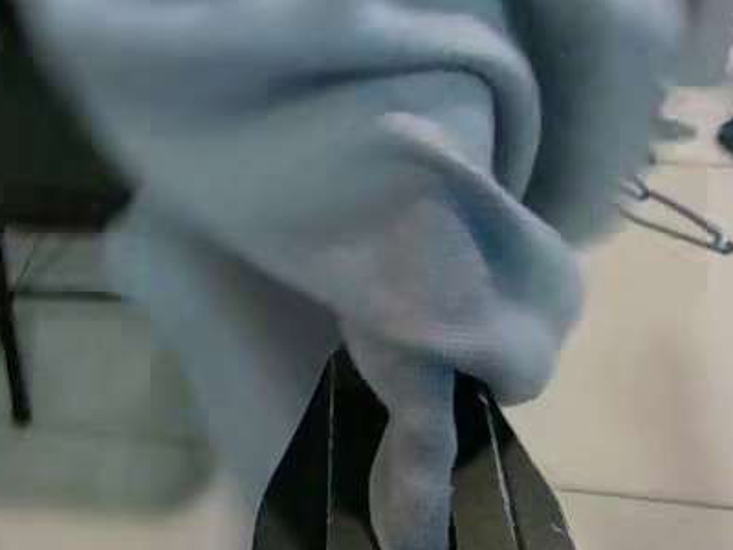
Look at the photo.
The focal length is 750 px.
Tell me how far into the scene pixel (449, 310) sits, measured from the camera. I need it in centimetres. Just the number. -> 7.7
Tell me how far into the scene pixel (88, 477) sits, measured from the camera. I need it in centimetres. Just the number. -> 89.1
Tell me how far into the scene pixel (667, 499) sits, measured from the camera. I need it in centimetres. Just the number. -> 88.3
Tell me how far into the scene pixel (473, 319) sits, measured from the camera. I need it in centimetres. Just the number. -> 7.7
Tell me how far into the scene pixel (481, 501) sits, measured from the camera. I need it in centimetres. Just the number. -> 7.1
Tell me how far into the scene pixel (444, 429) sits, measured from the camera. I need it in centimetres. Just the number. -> 7.3
